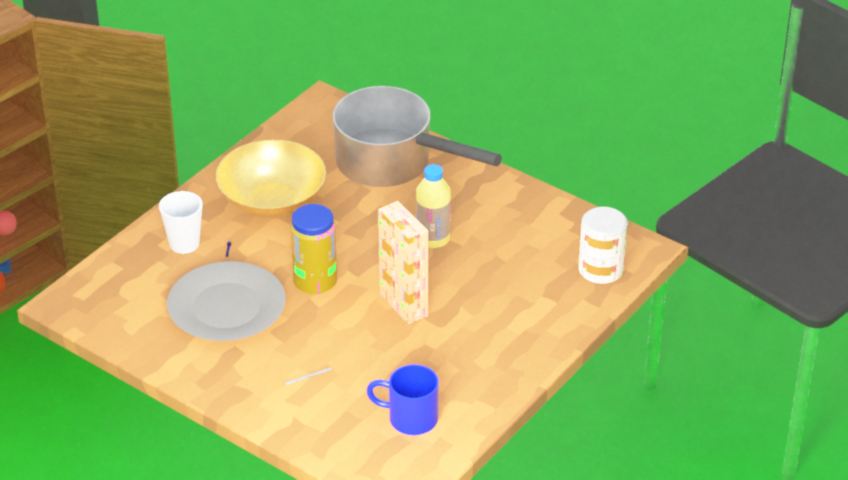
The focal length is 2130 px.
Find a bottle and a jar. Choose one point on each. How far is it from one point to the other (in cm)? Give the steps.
Bottle: at (434, 206), depth ≈ 352.8 cm
Jar: at (314, 249), depth ≈ 342.7 cm
Difference in the image plane ≈ 20.6 cm
Depth difference = 352.8 − 342.7 = 10.1 cm
Total distance = √(difference in the image plane² + depth difference²) = √(20.6² + 10.1²) = 22.9 cm
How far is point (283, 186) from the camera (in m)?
3.71
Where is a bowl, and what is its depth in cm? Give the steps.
Location: (270, 177)
Edge pixels: (216, 179), (324, 179)
Size in the image = 324 − 216 = 108 px
Real size ≈ 18.6 cm
Distance = focal length × real size / size in the image = 2130 × 18.6 / 108 = 366.8 cm
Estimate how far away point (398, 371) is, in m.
3.25
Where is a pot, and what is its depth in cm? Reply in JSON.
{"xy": [390, 137], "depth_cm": 381.1}
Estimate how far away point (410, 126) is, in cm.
380.5
